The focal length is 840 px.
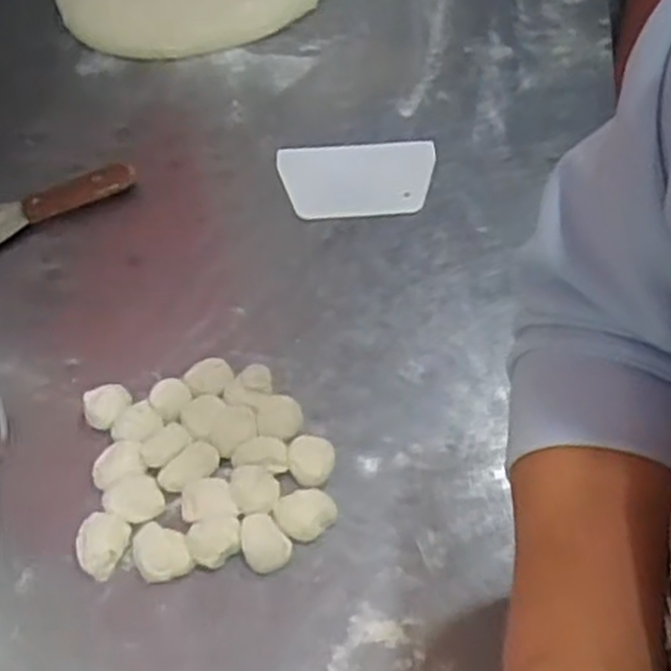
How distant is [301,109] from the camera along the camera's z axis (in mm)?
857

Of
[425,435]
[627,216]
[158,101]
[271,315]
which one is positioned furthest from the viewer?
[158,101]

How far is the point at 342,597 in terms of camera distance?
1.762ft

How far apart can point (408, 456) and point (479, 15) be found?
0.623m

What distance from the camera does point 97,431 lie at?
0.625 metres

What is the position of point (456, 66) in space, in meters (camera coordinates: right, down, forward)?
(0.138, -0.307, 0.934)

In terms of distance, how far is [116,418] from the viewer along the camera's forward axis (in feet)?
2.020

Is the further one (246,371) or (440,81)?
(440,81)

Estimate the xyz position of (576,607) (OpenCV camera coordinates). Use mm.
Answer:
(83, 94, 291)

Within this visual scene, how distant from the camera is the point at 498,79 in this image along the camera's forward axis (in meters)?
0.885

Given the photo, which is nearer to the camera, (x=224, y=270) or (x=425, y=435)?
(x=425, y=435)

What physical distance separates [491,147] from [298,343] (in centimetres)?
30.9

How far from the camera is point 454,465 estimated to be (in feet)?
1.936

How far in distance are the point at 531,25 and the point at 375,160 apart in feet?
1.030

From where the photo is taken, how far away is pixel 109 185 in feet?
2.583

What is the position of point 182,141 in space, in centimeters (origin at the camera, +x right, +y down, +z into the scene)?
(-15.2, -19.3, 82.6)

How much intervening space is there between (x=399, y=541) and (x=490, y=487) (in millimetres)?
73

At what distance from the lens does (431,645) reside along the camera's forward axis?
1.701 feet

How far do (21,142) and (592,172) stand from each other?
688mm

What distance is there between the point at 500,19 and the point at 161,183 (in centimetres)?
47.3

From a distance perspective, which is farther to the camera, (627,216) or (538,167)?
(538,167)

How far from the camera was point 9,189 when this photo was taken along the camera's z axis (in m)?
0.835

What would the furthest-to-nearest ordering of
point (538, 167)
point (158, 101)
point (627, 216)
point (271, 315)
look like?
point (158, 101), point (538, 167), point (271, 315), point (627, 216)
